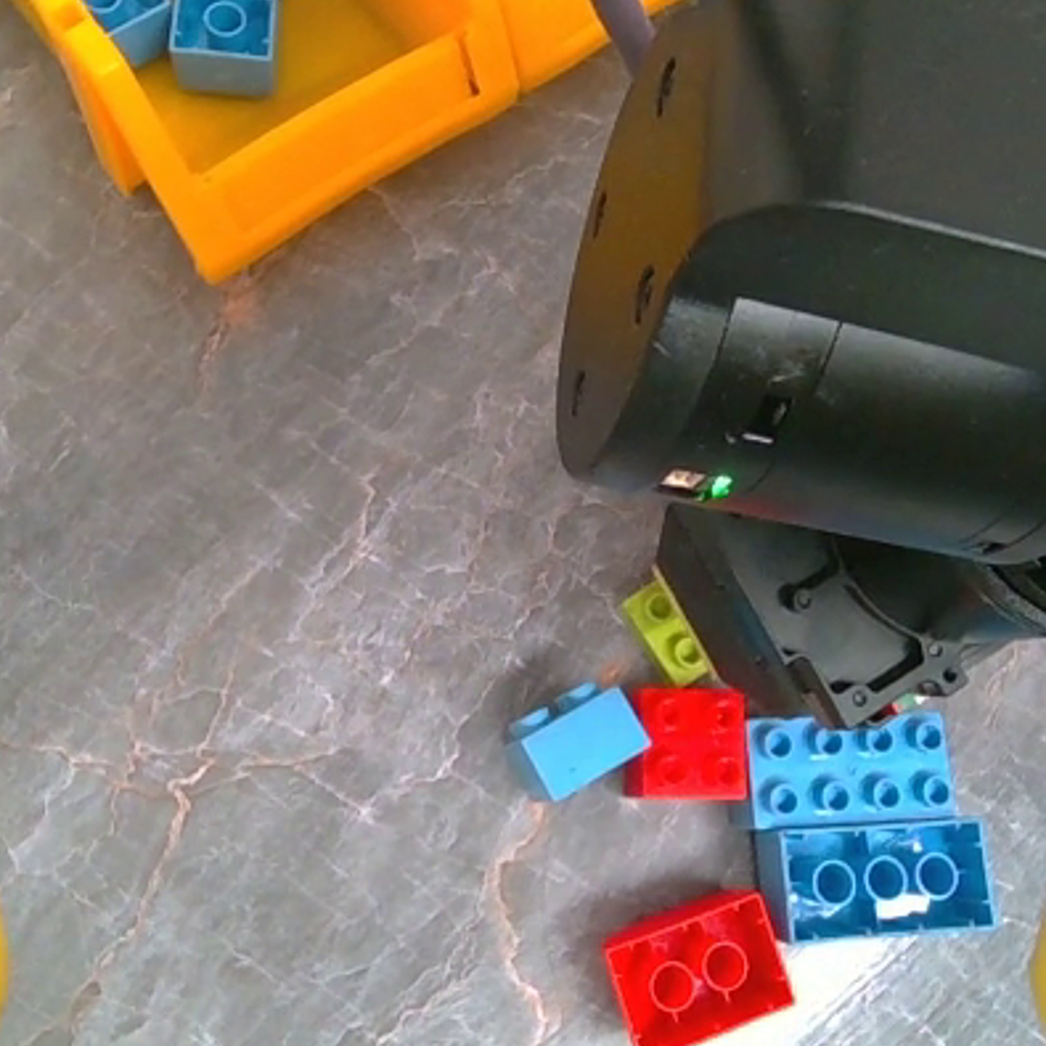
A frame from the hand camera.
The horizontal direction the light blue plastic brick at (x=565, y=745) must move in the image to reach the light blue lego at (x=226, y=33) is left.
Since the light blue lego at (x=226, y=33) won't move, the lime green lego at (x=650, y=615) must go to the left in the image to meet it.
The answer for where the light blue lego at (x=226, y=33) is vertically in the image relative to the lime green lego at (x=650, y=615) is up.
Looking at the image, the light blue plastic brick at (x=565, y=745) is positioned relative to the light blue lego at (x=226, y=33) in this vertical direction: down.
